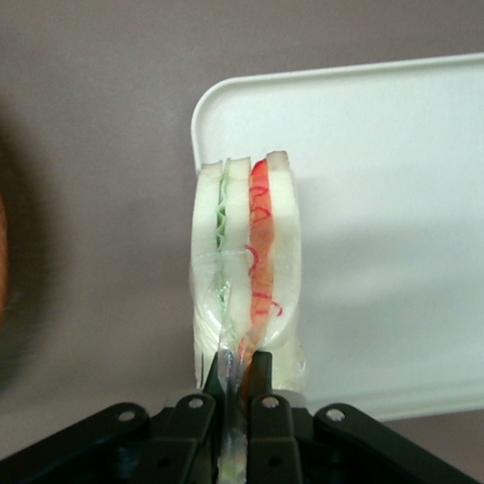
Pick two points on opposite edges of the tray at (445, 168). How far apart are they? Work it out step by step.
True size ≈ 27.1 cm
Opposite edges: (390, 62), (425, 413)
Apparent size = sqrt((425 - 390)^2 + (413 - 62)^2) = 353 px
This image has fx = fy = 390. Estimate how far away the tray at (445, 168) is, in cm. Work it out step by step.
Depth = focal length * true size / apparent size = 390 * 27.1 / 353 = 29.9 cm
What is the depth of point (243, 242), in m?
0.176
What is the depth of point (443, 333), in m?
0.309
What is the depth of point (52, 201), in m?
0.277
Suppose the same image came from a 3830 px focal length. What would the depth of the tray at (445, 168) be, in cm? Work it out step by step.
Depth = focal length * true size / apparent size = 3830 * 27.1 / 353 = 294.0 cm
